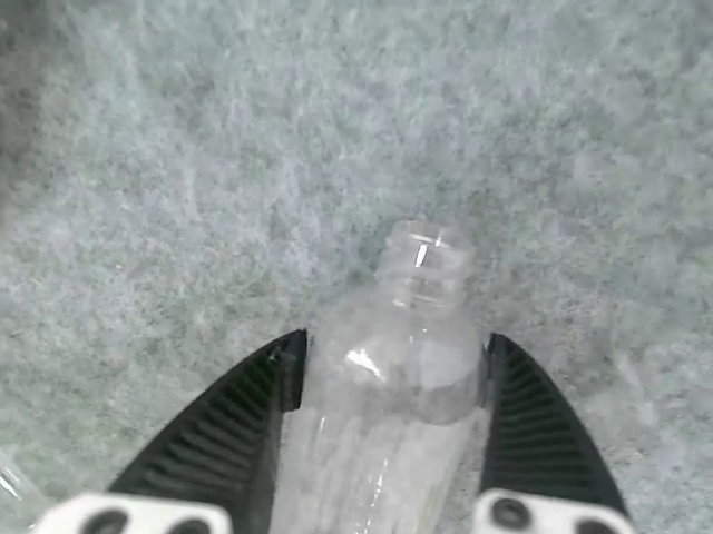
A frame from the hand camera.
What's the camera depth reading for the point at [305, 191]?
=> Around 12.3 centimetres.
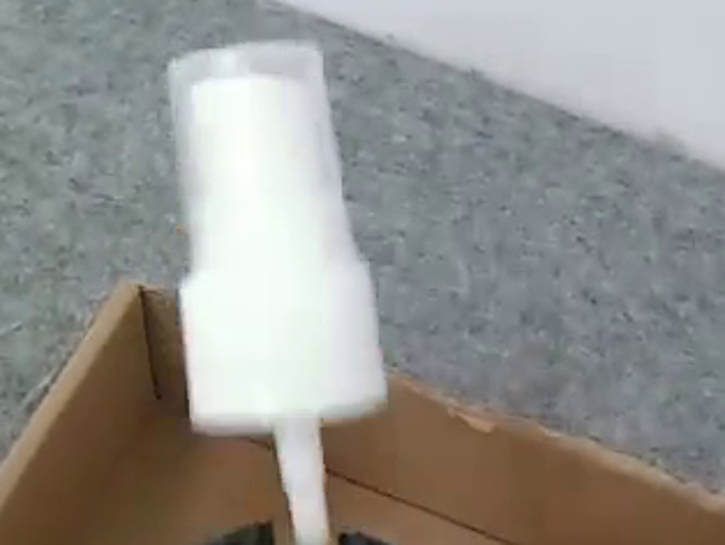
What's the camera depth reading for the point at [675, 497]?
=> Around 21.8 centimetres.
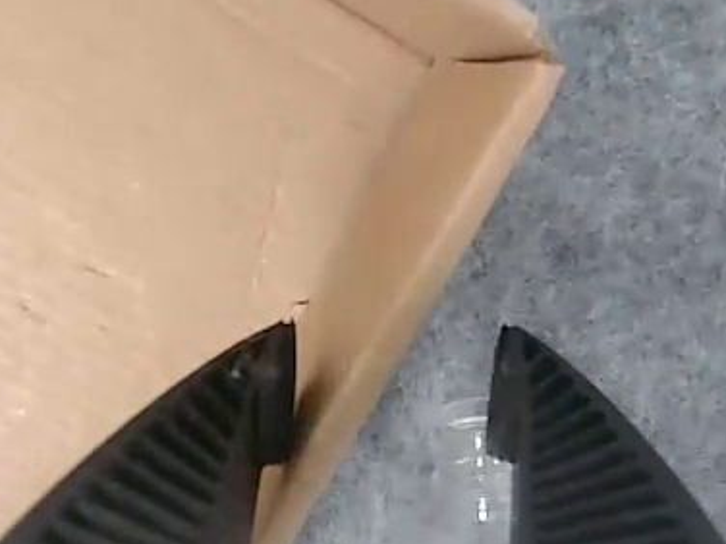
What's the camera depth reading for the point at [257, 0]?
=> Around 14.6 centimetres.
